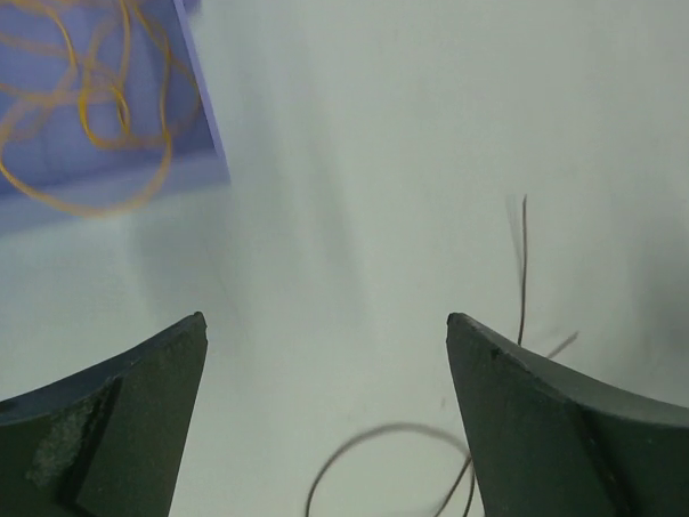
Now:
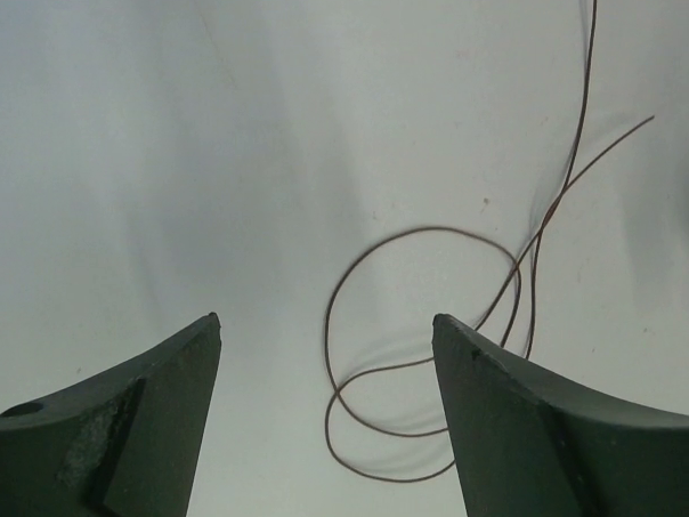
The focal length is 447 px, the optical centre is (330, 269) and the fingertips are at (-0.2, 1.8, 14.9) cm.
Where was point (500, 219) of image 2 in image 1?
[455, 417]
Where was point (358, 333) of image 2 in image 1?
out of view
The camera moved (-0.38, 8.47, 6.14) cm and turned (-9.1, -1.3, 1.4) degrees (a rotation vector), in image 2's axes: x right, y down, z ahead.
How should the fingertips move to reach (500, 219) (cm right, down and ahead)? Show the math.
Match in image 1: (455, 417)
Lens distortion: small
With the camera's turn undone = (455, 417) rotated by (9.1, 1.3, -1.4) degrees = (464, 339)
Shift in y = 339 - 219 = 120 px
Pixels from centre = 339 - 269 = 70 px
Depth = (focal length * move down - pixels from centre * move ahead) / shift = (447 * 8.47 - 70 * 6.14) / 120 = (3786.09 - 429.8) / 120 = 3356.29 / 120 = 28.0 cm
Right of the camera = (x - centre x) * depth / focal length = (500 - 330) * 28.0 / 447 = 10.6 cm
Down from the camera = (y - centre y) * depth / focal length = (219 - 269) * 28.0 / 447 = -3.1 cm
From the fingertips = (right, down, depth) - fingertips = (10.6, -3.1, 28.0) - (-0.2, 1.8, 14.9) = (10.8, -4.9, 13.1) cm
Between the fingers? no
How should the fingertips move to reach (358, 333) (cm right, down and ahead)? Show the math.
Match in image 1: out of view, so can't triangulate
Depth ≈ 27.1 cm
Right of the camera = (x - centre x) * depth / focal length = (358 - 330) * 27.1 / 447 = 1.7 cm
Down from the camera = (y - centre y) * depth / focal length = (333 - 269) * 27.1 / 447 = 3.9 cm
From the fingertips = (right, down, depth) - fingertips = (1.7, 3.9, 27.1) - (-0.2, 1.8, 14.9) = (1.9, 2.1, 12.2) cm
Between the fingers? no
